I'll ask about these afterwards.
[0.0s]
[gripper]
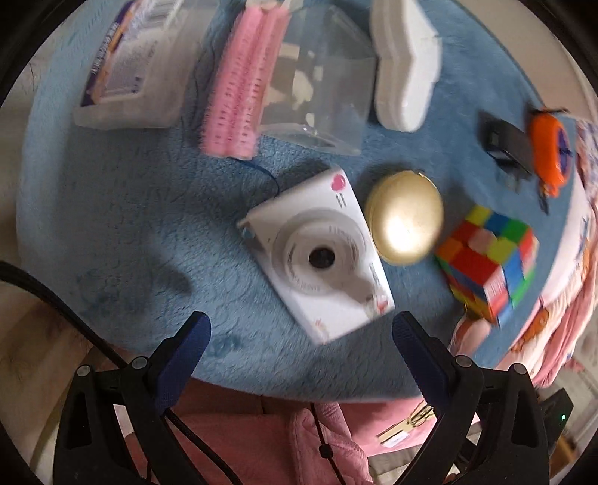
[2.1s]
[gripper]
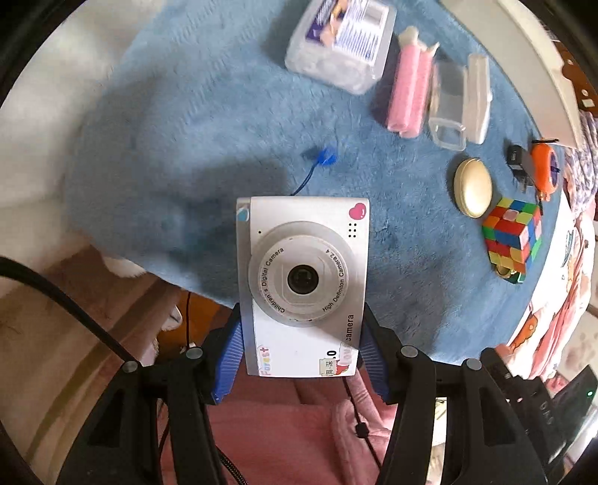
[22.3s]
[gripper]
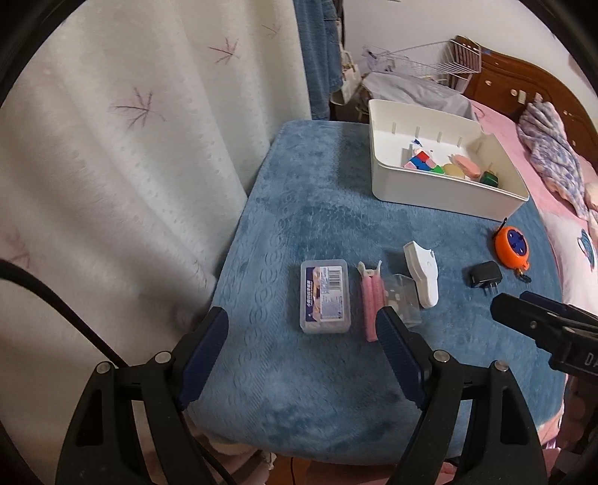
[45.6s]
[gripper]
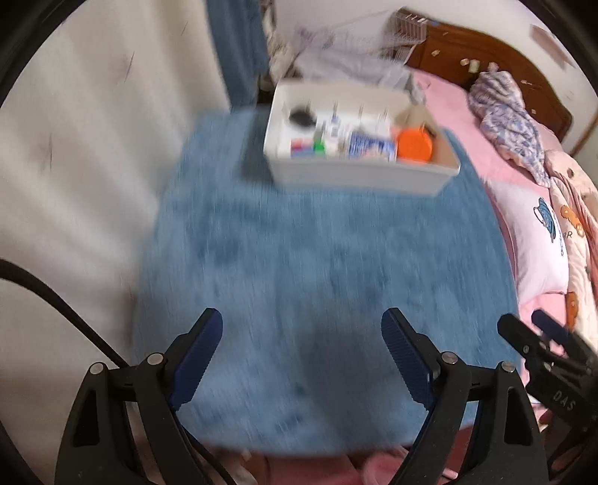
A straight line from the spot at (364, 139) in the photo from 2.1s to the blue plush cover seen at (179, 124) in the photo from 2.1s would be 152 millimeters long.
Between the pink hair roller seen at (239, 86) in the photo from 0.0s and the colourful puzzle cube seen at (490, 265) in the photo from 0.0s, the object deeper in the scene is the colourful puzzle cube.
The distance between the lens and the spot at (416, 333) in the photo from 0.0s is 84 millimeters.
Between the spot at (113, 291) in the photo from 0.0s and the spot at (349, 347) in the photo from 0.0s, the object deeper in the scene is the spot at (349, 347) in the photo from 0.0s.
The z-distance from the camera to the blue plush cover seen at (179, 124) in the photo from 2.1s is 143 millimeters.
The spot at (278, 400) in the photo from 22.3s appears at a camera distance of 231 millimeters.
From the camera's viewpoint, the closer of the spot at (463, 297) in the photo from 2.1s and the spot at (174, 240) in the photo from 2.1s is the spot at (174, 240) in the photo from 2.1s.
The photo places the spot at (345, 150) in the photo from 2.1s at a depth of 174 millimeters.
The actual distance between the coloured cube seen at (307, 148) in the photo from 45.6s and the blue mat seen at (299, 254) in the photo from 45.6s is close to 164 millimeters.
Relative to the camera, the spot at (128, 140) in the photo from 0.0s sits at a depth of 77 millimeters.
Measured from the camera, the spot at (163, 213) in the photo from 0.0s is 90 millimeters away.
